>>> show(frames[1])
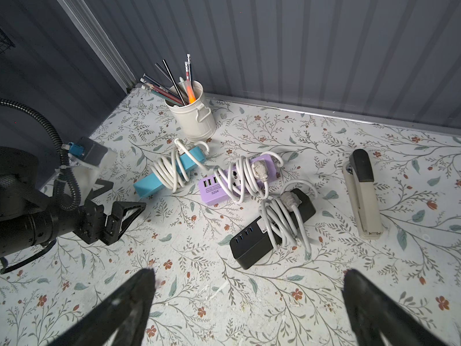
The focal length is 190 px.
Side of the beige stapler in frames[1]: right.
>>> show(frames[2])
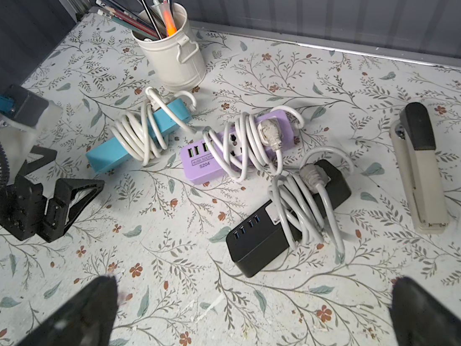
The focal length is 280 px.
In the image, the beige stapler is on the right.
